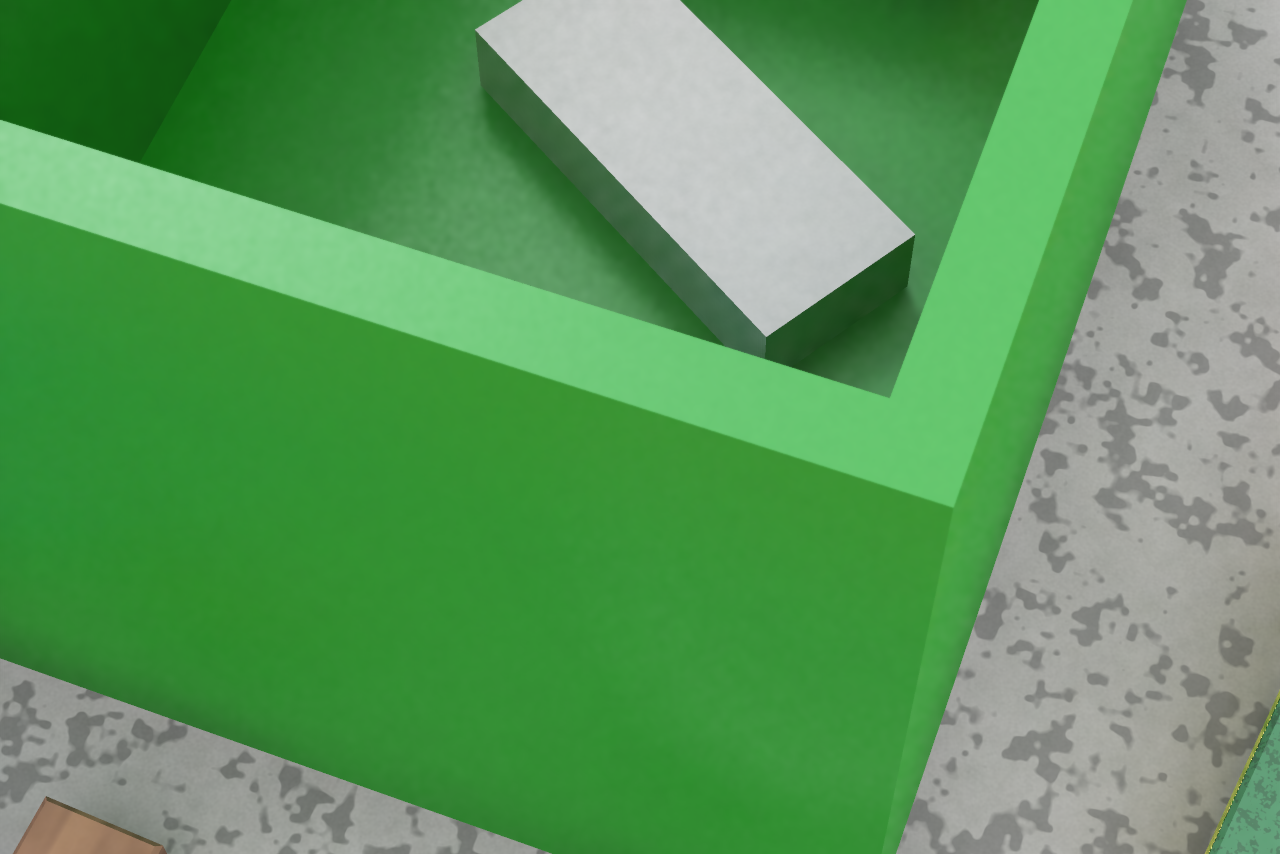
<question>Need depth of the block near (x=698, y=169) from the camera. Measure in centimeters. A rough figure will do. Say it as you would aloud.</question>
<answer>Fifty-one centimetres.</answer>
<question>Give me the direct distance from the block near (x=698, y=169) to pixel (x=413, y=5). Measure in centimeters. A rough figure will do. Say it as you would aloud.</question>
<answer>Eight centimetres.</answer>
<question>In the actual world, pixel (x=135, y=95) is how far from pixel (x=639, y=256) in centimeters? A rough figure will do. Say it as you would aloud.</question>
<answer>Ten centimetres.</answer>
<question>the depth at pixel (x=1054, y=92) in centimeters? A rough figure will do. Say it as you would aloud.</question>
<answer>Thirty-three centimetres.</answer>
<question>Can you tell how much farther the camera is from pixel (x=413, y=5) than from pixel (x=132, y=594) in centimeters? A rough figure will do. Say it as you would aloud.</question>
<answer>Twelve centimetres.</answer>
